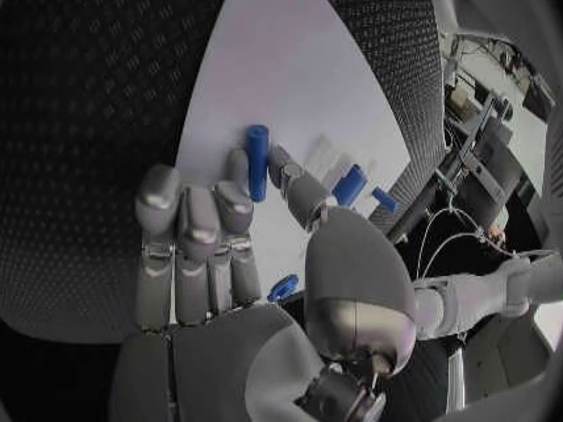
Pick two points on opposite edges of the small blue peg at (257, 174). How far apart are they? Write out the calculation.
Physical size: about 5.7 cm
Endpoints: (257, 125), (257, 203)
Size in the image = 203 - 125 = 78 px
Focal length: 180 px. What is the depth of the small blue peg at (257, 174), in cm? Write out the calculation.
Depth = focal length * physical size / size in the image = 180 * 5.7 / 78 = 13.2 cm
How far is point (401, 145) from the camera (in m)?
0.230
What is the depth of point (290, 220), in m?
0.210
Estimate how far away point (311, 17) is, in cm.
8.5
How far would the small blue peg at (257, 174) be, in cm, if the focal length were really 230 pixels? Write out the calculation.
Depth = focal length * physical size / size in the image = 230 * 5.7 / 78 = 16.8 cm
